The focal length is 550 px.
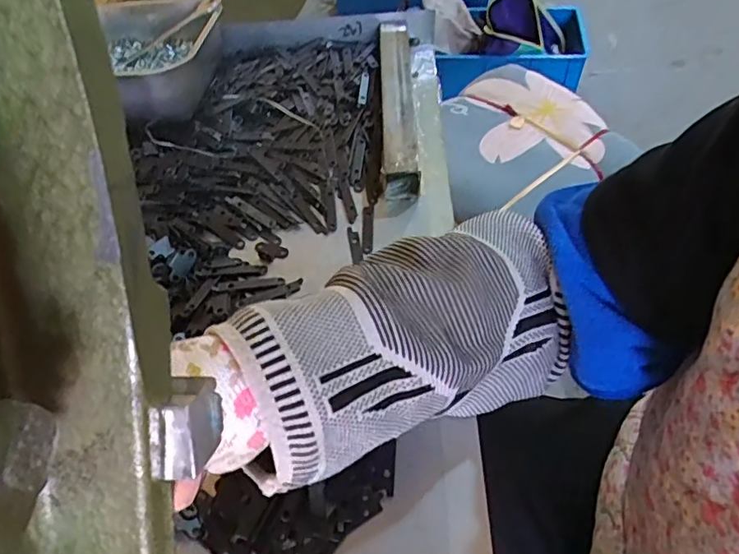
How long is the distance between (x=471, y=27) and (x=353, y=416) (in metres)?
1.822

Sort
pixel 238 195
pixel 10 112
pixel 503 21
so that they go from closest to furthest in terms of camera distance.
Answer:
pixel 10 112 → pixel 238 195 → pixel 503 21

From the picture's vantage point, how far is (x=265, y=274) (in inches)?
16.85

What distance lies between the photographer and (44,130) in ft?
0.350

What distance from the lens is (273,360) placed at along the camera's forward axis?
0.782 feet

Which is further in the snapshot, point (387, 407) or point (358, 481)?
point (358, 481)

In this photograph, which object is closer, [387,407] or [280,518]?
[387,407]

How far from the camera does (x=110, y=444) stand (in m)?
0.127

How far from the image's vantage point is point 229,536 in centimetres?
30.6

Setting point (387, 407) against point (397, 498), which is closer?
point (387, 407)

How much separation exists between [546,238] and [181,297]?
25.5 centimetres

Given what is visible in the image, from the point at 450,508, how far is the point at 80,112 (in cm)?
28.6

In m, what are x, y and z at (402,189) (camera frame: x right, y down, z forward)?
(0.027, -0.074, 0.468)

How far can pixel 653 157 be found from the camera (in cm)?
30.6

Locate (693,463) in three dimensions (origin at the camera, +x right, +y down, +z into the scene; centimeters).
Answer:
(14.9, 8.6, 25.9)

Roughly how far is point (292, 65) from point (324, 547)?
1.553ft

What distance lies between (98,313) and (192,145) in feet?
1.412

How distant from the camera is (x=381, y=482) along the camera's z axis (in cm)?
32.6

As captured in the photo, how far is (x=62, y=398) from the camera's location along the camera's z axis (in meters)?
0.124

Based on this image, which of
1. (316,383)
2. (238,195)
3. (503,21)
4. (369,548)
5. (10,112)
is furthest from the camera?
(503,21)

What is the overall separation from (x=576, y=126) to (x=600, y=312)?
728 mm

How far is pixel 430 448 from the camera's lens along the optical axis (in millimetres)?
337

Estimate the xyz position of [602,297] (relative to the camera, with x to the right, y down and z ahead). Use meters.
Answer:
(0.125, 0.011, 0.302)
